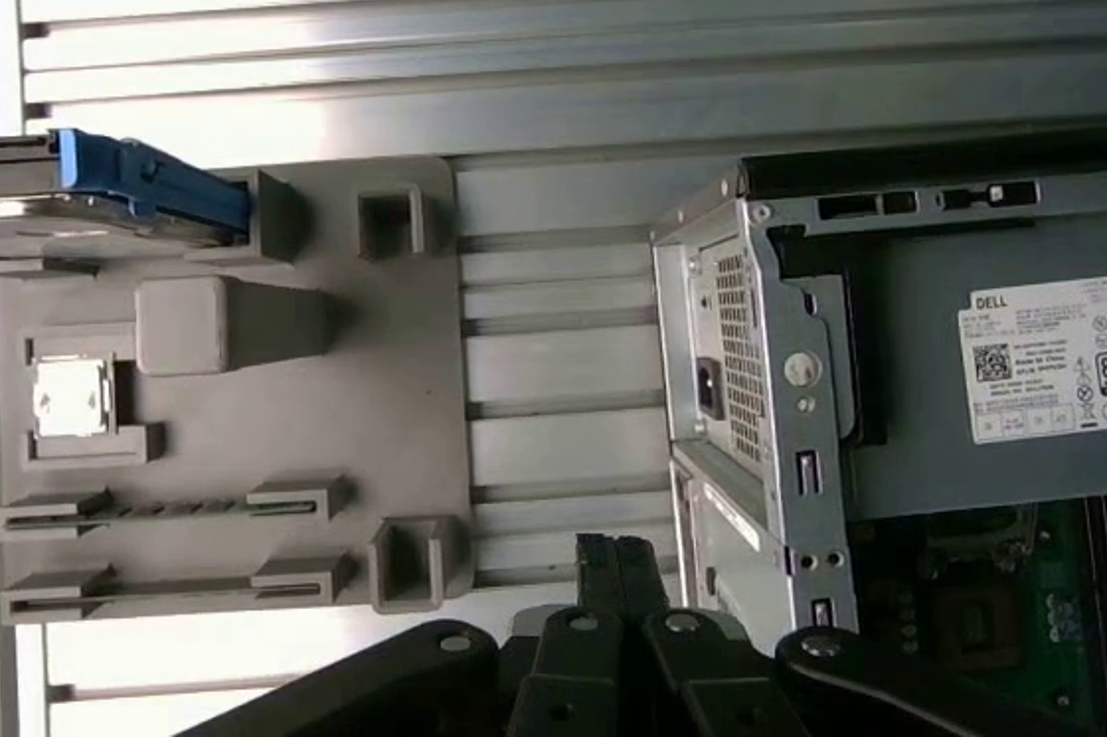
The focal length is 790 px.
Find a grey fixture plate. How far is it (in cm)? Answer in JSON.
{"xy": [212, 441], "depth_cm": 36.3}
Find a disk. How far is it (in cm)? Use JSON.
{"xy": [129, 176], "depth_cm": 23.0}
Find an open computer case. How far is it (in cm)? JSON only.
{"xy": [766, 382], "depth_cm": 20.4}
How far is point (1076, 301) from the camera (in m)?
0.22
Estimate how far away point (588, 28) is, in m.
0.38
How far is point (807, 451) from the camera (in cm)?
20.1
